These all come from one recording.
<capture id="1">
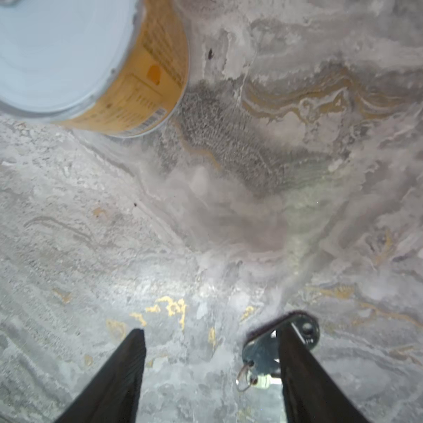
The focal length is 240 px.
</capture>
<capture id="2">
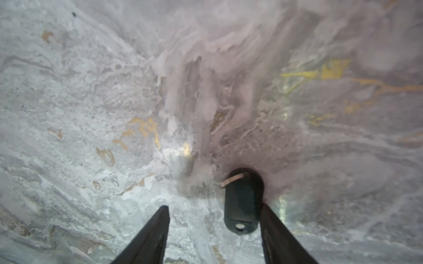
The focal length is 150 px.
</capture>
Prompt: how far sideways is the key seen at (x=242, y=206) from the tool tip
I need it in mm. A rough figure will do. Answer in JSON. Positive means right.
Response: {"right_mm": 20}

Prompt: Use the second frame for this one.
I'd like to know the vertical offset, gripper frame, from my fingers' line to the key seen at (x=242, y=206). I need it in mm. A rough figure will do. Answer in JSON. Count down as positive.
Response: {"down_mm": -6}

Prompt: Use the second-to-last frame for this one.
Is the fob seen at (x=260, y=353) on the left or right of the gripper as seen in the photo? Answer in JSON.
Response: {"value": "right"}

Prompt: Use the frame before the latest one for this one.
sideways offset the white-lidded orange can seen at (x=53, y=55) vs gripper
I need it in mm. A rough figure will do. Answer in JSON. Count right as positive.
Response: {"right_mm": -47}

